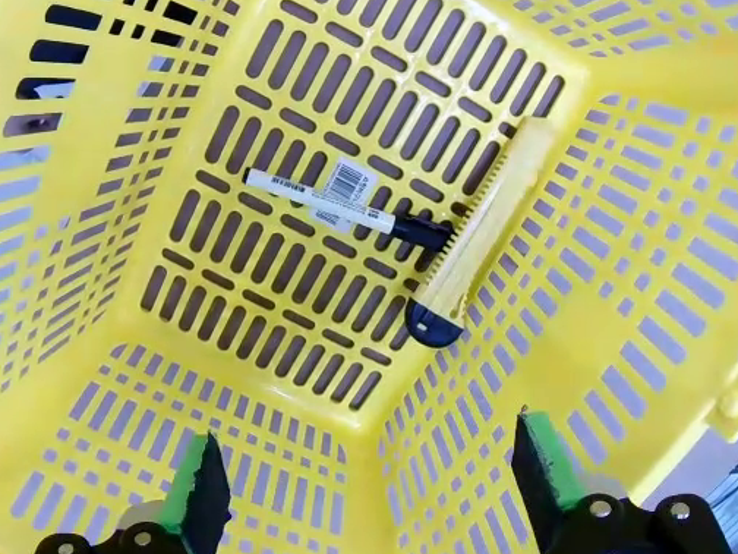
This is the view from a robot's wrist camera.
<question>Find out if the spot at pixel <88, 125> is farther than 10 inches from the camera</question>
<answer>nope</answer>
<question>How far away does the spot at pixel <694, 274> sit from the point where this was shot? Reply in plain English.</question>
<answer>The depth is 6.8 inches.</answer>
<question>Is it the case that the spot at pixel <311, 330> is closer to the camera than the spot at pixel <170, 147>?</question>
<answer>nope</answer>
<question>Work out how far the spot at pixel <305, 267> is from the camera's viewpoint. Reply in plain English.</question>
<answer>Estimated at 12.3 inches.</answer>
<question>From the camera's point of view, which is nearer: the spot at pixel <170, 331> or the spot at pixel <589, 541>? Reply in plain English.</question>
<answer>The nearer one is the spot at pixel <589, 541>.</answer>
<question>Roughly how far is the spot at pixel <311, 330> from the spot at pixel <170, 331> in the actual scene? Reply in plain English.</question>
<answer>I get 3.6 inches.</answer>
